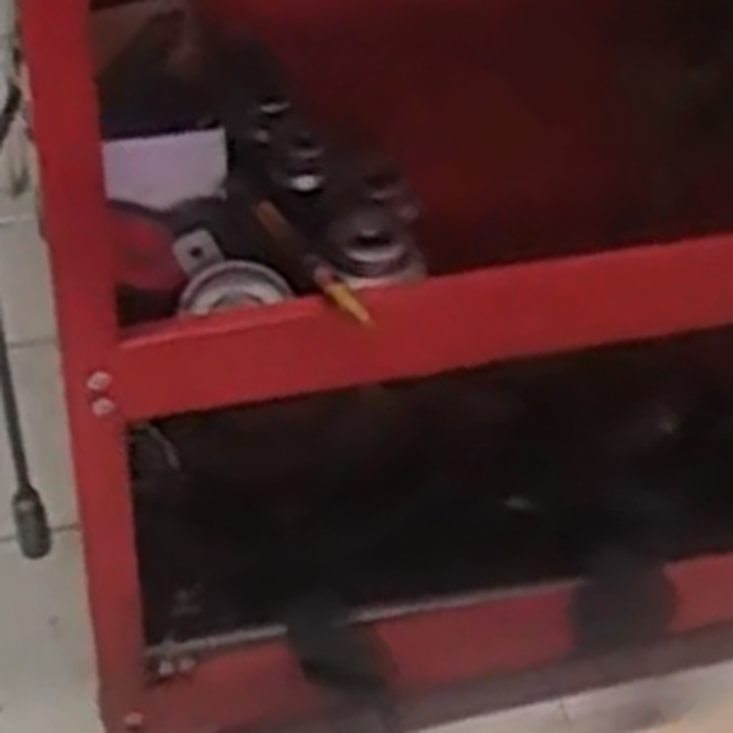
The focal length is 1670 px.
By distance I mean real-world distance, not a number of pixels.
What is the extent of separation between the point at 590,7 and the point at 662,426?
326 mm

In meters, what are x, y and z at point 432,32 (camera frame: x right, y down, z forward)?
(0.045, -0.229, 1.133)

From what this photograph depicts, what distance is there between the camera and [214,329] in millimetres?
884

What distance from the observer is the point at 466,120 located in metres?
1.106

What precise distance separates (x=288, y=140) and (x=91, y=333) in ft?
0.677

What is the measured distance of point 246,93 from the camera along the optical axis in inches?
39.20

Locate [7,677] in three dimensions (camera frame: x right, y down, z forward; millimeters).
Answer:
(-250, 215, 1241)

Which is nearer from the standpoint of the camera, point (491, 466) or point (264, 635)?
point (264, 635)

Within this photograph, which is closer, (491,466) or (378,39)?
(378,39)

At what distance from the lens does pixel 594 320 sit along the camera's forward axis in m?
0.957

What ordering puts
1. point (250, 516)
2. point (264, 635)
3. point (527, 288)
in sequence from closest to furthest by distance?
point (527, 288) → point (264, 635) → point (250, 516)

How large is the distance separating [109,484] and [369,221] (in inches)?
7.93

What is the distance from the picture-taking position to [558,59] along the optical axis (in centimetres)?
114.1

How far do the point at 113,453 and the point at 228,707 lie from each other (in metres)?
0.279

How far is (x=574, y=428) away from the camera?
4.131ft

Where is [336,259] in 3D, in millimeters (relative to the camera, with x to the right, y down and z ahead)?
(-16, -58, 904)

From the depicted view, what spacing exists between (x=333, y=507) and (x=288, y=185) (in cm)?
35.5

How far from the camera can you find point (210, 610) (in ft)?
3.609

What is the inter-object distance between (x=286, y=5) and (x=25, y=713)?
520 mm

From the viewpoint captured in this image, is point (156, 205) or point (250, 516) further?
point (250, 516)

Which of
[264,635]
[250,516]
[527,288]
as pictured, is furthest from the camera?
[250,516]

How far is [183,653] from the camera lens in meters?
1.091

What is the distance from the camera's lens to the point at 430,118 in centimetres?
110.2
